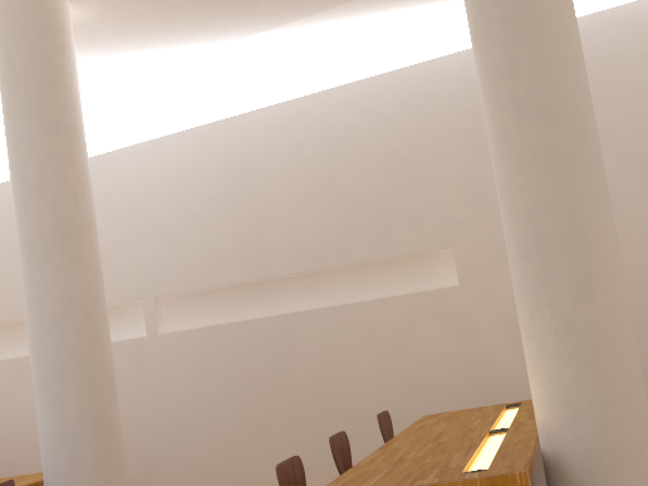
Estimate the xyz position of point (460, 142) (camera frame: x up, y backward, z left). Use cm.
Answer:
(68, -745, -92)

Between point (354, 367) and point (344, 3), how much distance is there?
2409 mm

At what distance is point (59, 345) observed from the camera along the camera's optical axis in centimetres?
593

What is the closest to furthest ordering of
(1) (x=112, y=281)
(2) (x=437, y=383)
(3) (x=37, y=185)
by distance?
(3) (x=37, y=185) < (2) (x=437, y=383) < (1) (x=112, y=281)

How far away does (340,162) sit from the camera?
300 inches

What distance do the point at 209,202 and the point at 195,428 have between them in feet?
5.09

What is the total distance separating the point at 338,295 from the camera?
25.6 feet

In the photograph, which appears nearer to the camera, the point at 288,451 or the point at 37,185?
the point at 37,185

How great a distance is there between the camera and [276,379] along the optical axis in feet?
25.0

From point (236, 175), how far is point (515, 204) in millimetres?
3825

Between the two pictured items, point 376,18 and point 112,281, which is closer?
point 376,18

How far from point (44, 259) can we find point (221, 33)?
6.88 ft

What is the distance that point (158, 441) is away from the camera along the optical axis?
7.77 metres

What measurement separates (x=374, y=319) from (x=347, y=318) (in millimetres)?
189

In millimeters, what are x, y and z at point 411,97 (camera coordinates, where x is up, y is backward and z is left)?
(993, -7537, -595)

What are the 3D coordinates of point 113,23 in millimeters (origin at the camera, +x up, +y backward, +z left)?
(1342, -6807, 1281)

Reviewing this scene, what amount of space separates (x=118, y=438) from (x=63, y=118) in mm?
1746

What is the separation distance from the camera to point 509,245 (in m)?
4.27

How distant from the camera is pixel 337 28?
7519mm

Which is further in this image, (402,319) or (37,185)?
(402,319)

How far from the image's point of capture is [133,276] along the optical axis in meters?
7.89

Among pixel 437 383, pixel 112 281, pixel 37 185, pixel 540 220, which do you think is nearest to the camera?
pixel 540 220

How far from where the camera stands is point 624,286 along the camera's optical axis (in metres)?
4.19
